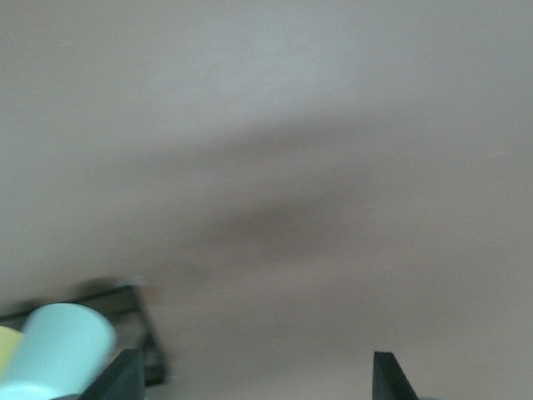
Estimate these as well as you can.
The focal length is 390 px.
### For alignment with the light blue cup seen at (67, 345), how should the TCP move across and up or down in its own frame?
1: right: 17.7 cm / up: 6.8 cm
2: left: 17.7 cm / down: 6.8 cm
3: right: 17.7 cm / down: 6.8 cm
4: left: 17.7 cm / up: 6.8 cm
2: left: 17.7 cm / down: 6.8 cm

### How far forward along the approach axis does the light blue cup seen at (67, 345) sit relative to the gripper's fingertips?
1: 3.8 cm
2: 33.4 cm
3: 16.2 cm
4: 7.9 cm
3: 16.2 cm

